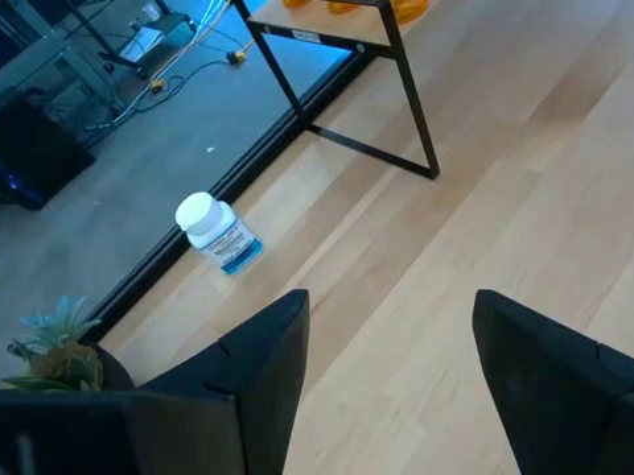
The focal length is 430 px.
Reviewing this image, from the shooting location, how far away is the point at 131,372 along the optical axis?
43.8cm

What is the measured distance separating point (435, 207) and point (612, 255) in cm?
15.0

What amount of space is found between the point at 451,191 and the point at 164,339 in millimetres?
321

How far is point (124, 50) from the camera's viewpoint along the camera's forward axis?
3.259 metres

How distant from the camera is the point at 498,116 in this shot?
0.426 m

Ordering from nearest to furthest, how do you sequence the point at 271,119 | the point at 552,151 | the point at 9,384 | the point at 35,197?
the point at 9,384 → the point at 552,151 → the point at 271,119 → the point at 35,197

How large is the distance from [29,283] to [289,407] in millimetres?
2585

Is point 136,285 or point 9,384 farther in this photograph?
point 136,285

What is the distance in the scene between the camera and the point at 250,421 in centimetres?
6.7

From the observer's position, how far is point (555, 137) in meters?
0.382

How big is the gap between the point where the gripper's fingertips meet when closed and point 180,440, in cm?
6.9

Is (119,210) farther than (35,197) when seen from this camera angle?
No

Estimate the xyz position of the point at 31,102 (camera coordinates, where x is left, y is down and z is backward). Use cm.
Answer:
(156.9, -74.6, -247.2)

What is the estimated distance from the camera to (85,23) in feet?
9.940

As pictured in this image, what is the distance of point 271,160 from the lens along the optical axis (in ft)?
1.750

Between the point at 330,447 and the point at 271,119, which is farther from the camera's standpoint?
the point at 271,119

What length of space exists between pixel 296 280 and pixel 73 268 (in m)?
2.087

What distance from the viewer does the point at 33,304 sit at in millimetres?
2126

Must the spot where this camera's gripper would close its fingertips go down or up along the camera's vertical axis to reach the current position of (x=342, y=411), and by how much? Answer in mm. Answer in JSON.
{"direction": "down", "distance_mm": 113}

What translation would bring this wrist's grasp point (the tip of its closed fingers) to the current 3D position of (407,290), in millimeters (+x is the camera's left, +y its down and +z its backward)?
(-58, 26, -251)

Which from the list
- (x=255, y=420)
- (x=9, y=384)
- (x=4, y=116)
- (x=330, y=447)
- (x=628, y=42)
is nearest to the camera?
(x=255, y=420)

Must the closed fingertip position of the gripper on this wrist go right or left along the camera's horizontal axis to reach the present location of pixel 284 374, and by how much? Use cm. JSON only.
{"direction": "left", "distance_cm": 2.5}

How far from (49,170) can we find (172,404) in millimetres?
3040

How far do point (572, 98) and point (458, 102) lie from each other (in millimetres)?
113

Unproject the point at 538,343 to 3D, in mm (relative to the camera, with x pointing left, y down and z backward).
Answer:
(-38, 18, -71)

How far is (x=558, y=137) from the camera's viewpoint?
0.381m

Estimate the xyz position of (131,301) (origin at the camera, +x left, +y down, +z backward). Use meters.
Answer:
(0.205, 0.071, -0.490)
